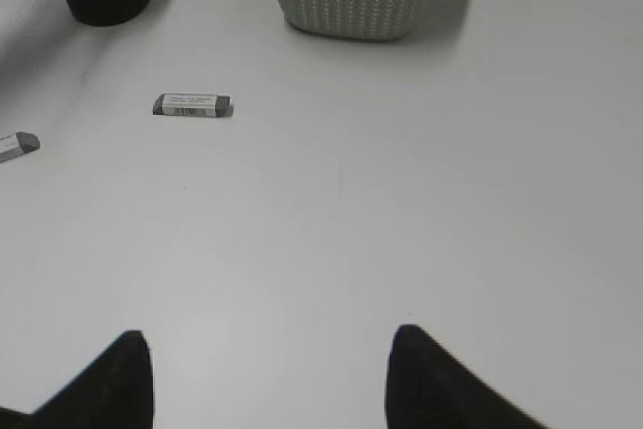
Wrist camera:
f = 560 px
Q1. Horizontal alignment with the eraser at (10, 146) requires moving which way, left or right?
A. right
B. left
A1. B. left

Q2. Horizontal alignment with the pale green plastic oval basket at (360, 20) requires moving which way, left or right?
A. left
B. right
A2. B. right

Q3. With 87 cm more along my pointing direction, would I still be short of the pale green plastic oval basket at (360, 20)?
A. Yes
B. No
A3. B. No

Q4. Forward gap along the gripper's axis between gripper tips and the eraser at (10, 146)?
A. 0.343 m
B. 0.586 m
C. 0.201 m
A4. A. 0.343 m

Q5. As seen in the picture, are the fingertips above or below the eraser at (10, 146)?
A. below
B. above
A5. A. below

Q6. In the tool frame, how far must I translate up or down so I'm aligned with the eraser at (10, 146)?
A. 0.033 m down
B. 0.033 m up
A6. A. 0.033 m down

